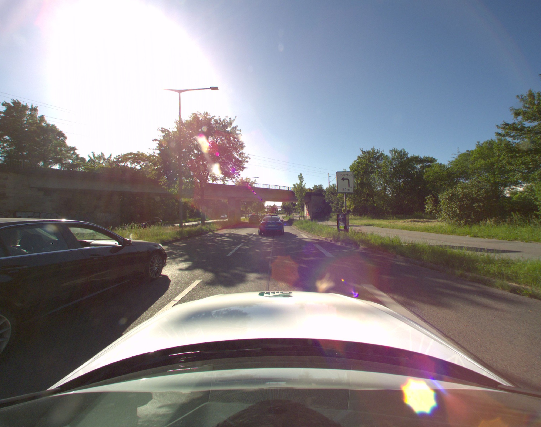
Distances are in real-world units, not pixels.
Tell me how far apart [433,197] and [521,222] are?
13.6ft

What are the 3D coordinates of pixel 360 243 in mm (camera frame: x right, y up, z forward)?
(4065, -1320, 9224)

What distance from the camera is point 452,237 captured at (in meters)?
10.1

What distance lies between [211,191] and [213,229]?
14.8 meters

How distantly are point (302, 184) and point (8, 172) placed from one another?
95.7ft

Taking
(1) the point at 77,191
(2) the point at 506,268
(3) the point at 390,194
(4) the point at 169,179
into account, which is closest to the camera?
(2) the point at 506,268

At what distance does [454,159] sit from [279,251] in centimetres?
4114

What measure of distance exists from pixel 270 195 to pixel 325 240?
2899 cm

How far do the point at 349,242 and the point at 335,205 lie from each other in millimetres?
31575

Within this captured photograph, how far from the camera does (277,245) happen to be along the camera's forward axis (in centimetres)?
1007

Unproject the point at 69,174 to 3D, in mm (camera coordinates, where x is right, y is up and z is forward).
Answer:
(-20447, 3889, 21298)

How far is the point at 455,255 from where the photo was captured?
5866mm

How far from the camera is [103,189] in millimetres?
23992

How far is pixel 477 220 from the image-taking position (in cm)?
1207

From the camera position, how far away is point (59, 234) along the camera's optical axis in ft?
9.51

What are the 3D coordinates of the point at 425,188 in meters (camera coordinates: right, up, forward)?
(26.76, 4.24, 35.29)

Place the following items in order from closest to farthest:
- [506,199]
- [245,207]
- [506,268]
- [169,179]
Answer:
[506,268] → [506,199] → [169,179] → [245,207]

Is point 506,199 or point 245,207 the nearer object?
point 506,199

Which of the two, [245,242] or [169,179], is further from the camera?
[169,179]

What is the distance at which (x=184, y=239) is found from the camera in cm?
1231

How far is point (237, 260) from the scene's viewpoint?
678 cm

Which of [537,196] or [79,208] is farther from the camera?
[79,208]

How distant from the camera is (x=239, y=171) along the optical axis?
18.9m
